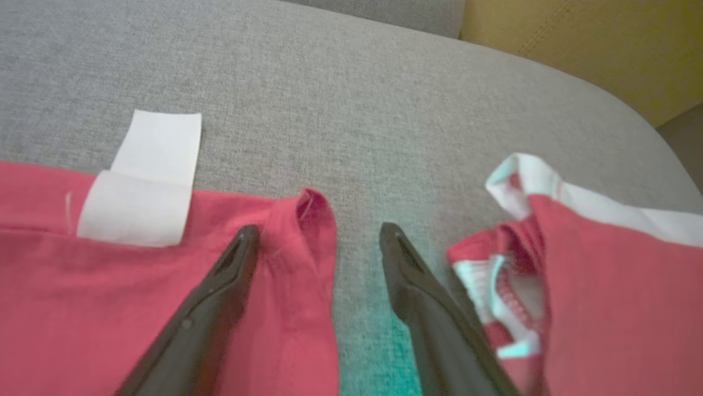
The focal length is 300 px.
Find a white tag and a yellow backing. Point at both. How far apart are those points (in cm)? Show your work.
White tag: pixel (149, 185), depth ≈ 9.7 cm
Yellow backing: pixel (582, 26), depth ≈ 28.1 cm
Gap across the image ≈ 36.1 cm
Depth gap = 28.1 - 9.7 = 18.4 cm
Distance = √(gap across the image² + depth gap²) = √(36.1² + 18.4²) = 40.5 cm
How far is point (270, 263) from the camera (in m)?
0.094
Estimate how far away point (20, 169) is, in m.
0.091
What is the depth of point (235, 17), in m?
0.164
